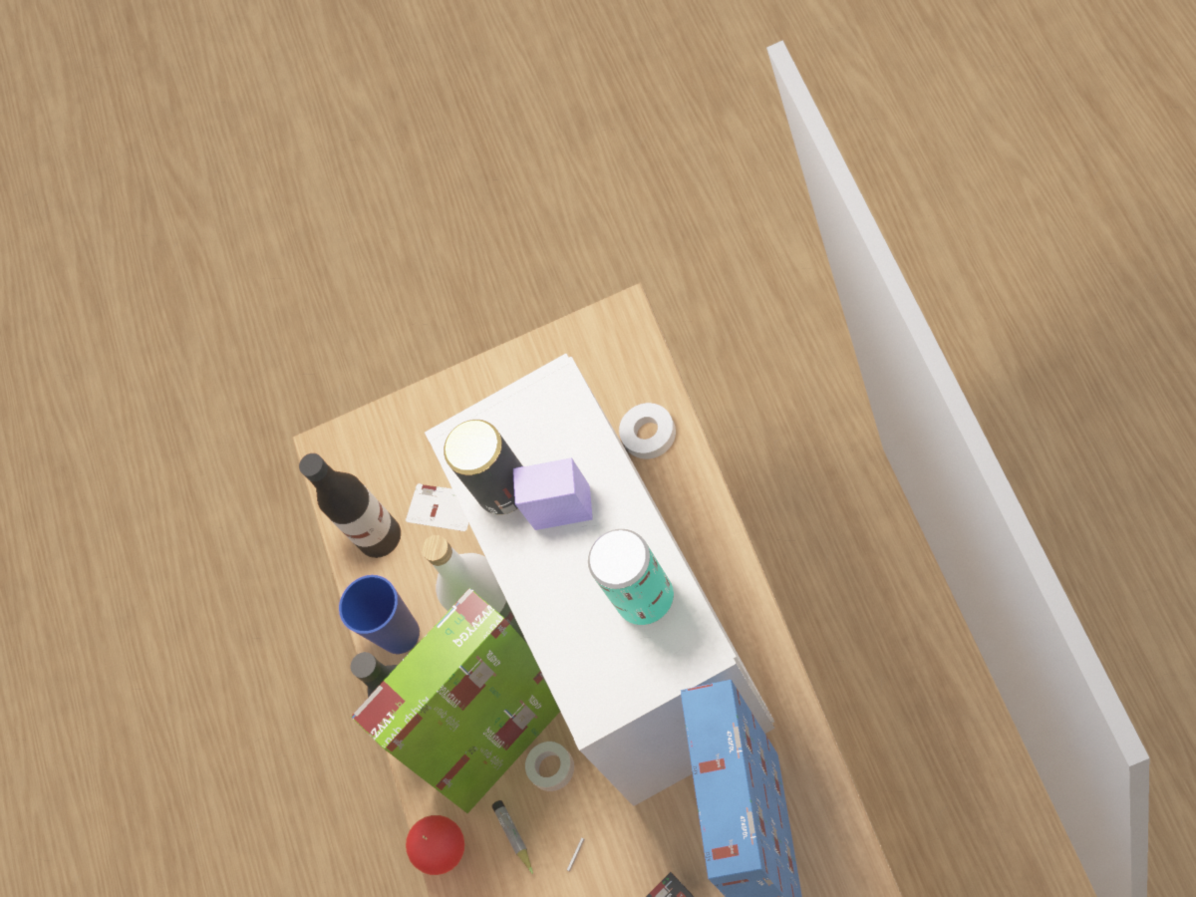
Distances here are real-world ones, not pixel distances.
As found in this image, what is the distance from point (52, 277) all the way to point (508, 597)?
2.057 metres

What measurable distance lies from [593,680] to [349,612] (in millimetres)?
413

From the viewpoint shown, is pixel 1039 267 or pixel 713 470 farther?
pixel 1039 267

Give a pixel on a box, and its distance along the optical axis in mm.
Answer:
[552, 493], 2045 mm

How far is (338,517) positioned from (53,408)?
1561 millimetres

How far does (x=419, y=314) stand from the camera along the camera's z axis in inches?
139.86

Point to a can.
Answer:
(631, 576)

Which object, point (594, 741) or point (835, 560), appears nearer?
point (594, 741)

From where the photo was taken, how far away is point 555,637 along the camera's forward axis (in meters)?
2.058

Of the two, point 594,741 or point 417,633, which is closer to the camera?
point 594,741

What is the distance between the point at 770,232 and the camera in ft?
11.258

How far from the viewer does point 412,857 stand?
219.9 cm

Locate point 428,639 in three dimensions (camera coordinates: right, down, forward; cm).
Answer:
(-18.4, 20.7, 204.9)

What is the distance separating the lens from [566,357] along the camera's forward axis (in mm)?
2201

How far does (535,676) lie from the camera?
2176mm

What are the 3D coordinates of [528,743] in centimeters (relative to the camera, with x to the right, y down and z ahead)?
(-8.3, 35.3, 226.8)

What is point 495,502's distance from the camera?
210.3 cm

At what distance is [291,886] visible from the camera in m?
3.143

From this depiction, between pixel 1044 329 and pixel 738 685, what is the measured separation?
1395 millimetres
